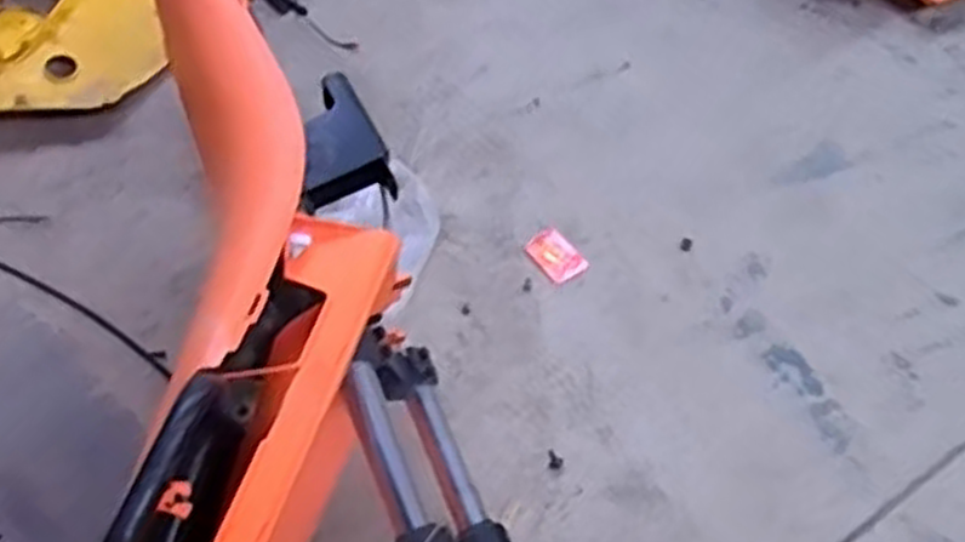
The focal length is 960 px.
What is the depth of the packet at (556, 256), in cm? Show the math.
Opposite edges: (535, 234), (575, 278)
Physical size ≈ 7.0 cm
Size in the image = sqrt((575 - 535)^2 + (278 - 234)^2) = 59 px
Distance = focal length * physical size / size in the image = 960 * 7.0 / 59 = 113.9 cm
